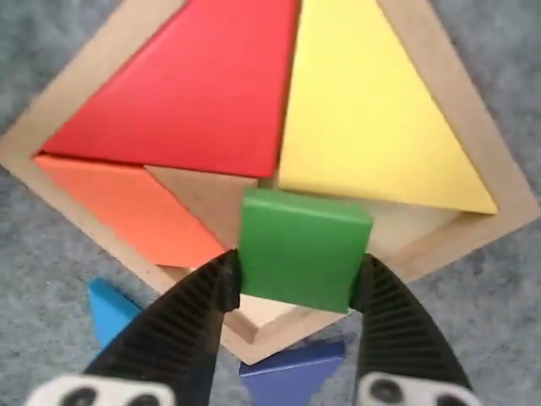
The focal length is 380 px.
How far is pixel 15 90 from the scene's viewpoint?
4.72 inches

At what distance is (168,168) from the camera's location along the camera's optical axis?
117mm

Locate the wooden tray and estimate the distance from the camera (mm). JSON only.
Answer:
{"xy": [500, 181], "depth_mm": 118}

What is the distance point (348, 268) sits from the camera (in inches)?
4.52

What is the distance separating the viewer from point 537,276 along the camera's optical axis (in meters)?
0.148

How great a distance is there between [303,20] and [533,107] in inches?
3.06

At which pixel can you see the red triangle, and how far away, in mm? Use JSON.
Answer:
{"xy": [195, 94], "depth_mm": 106}

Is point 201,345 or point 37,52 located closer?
point 201,345

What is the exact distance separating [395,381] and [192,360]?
0.042 m

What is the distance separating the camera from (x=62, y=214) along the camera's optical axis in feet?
0.419

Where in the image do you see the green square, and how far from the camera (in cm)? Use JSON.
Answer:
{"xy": [304, 245], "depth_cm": 11.3}

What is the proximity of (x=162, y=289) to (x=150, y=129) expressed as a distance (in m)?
0.062

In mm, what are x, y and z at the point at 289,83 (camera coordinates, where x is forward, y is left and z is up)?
(106, -6, 32)

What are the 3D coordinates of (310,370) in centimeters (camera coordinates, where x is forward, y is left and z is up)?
(16.3, -1.9, -7.3)

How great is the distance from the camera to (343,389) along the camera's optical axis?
18.3 centimetres

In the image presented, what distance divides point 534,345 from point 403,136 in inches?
4.89

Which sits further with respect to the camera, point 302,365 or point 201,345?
point 302,365

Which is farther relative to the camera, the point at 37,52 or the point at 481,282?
the point at 481,282

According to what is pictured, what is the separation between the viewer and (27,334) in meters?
0.171

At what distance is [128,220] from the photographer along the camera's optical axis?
0.420ft
